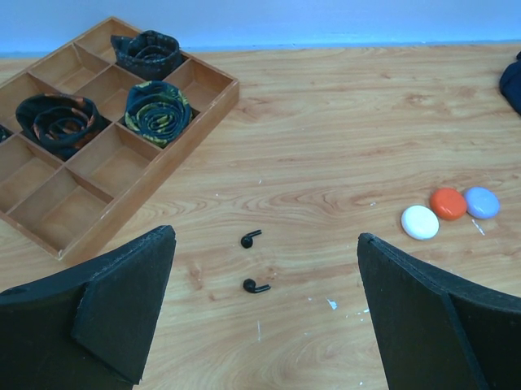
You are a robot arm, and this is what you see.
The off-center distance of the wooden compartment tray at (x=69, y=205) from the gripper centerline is 25.6 cm to the left.
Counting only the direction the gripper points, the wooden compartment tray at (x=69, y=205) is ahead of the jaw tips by 16.7 cm.
